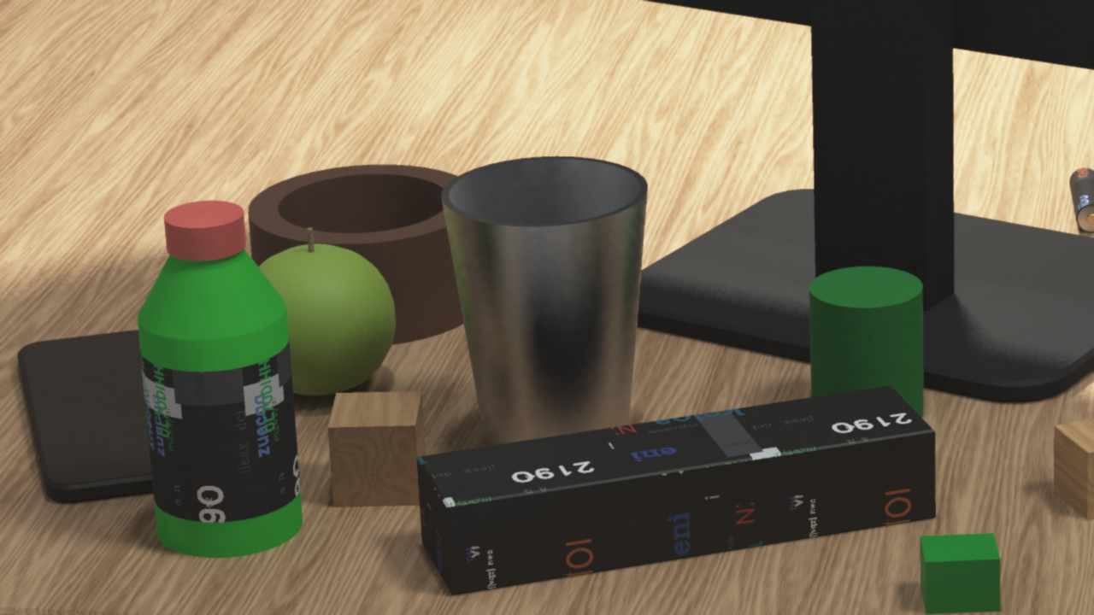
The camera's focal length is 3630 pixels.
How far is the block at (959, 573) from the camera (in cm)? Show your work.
Physical size ~ 2.9 cm
Edge pixels: (921, 575), (1000, 572)
Apparent size = sqrt((1000 - 921)**2 + (575 - 572)**2) = 79 px
Distance from the camera = focal length * physical size / apparent size = 3630 * 2.9 / 79 = 133.3 cm
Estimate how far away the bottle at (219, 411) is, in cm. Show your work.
Physical size ~ 13.7 cm
Edge pixels: (202, 200), (232, 557)
Apparent size = sqrt((232 - 202)**2 + (557 - 200)**2) = 358 px
Distance from the camera = focal length * physical size / apparent size = 3630 * 13.7 / 358 = 138.9 cm
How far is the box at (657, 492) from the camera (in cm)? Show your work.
Physical size ~ 19.6 cm
Edge pixels: (421, 528), (934, 450)
Apparent size = sqrt((934 - 421)**2 + (528 - 450)**2) = 519 px
Distance from the camera = focal length * physical size / apparent size = 3630 * 19.6 / 519 = 137.1 cm
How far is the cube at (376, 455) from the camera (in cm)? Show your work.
Physical size ~ 4.6 cm
Edge pixels: (375, 392), (378, 505)
Apparent size = sqrt((378 - 375)**2 + (505 - 392)**2) = 113 px
Distance from the camera = focal length * physical size / apparent size = 3630 * 4.6 / 113 = 147.8 cm
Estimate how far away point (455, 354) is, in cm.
156.2
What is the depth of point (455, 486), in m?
1.345
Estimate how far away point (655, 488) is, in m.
1.350
